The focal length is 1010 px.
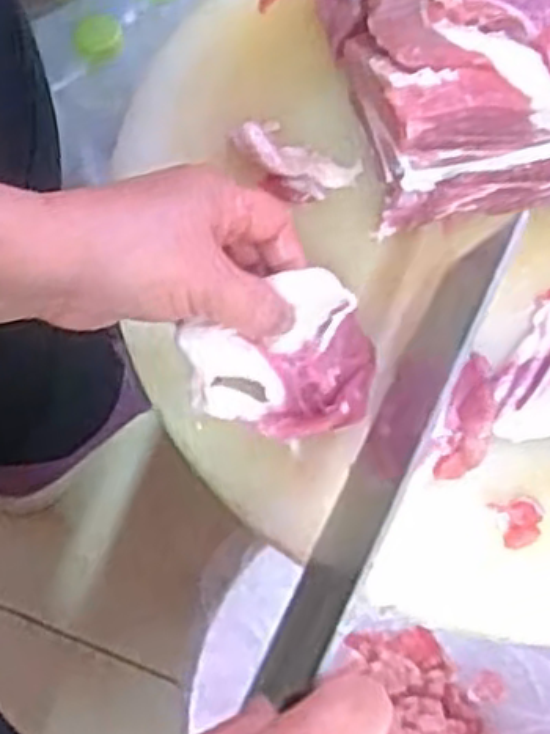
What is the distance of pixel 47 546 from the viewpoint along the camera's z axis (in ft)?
2.461

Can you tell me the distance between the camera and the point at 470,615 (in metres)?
0.448

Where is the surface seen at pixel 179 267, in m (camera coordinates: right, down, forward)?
(-0.036, -0.037, 0.377)

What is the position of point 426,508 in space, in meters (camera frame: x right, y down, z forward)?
(0.066, 0.061, 0.457)

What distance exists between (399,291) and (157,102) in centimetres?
17.9

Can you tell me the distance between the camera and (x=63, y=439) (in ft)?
2.216

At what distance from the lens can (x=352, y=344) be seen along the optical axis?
45.7 centimetres

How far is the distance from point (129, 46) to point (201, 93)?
0.429 feet

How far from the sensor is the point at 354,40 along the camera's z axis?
1.570 feet

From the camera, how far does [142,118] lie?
1.818 feet

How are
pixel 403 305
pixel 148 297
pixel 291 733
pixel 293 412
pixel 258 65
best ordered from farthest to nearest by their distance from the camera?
pixel 258 65, pixel 403 305, pixel 293 412, pixel 148 297, pixel 291 733

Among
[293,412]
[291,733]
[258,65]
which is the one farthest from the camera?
[258,65]

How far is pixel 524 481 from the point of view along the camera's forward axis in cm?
45.6

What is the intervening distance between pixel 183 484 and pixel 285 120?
306 mm

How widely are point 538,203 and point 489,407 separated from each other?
112 mm

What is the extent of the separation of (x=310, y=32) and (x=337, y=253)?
0.138m

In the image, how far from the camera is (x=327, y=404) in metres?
0.448

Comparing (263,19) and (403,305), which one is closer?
(403,305)

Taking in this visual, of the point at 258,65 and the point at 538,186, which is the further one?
the point at 258,65

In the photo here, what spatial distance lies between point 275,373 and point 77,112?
0.312 m

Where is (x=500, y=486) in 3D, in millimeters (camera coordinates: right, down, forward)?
(98, 51, 455)

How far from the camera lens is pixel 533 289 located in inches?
19.34
